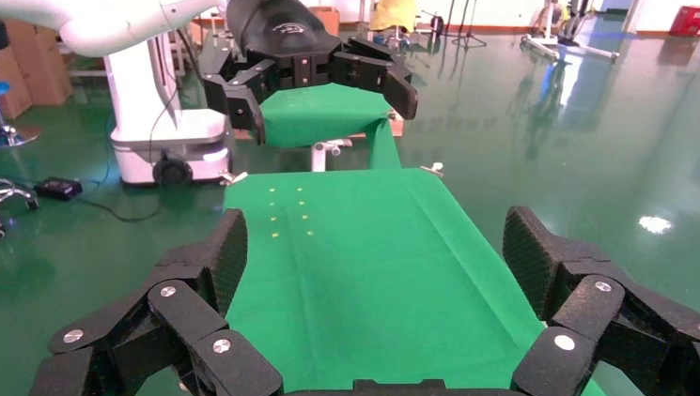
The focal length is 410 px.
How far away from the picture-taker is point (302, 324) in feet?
2.236

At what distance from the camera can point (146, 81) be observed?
1.913 m

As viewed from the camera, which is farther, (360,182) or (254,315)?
(360,182)

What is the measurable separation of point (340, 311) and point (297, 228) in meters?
0.255

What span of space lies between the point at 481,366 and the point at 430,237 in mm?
312

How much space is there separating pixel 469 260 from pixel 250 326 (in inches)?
17.32

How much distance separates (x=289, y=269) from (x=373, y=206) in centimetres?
28.2

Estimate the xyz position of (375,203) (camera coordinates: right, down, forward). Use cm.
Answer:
(6.2, 1.2, 99.7)

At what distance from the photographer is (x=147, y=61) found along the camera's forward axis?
1.880m

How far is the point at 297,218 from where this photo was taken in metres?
0.938

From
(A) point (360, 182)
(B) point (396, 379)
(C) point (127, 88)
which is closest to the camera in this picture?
(B) point (396, 379)

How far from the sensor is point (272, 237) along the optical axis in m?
0.873

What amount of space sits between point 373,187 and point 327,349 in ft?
1.651

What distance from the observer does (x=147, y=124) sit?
78.67 inches

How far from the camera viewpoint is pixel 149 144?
200.4cm

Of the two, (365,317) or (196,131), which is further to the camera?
(196,131)

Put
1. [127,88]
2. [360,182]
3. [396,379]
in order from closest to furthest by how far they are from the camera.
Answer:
[396,379], [360,182], [127,88]

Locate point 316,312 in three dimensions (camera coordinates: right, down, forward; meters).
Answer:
(-0.058, 0.196, 0.706)

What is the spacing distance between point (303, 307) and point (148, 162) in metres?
1.675

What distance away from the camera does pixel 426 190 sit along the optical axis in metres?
1.050

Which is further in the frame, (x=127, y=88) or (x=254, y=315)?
(x=127, y=88)

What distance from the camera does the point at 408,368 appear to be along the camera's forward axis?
0.618 meters

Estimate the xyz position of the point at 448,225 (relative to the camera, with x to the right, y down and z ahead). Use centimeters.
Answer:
(22.2, 6.2, 92.2)
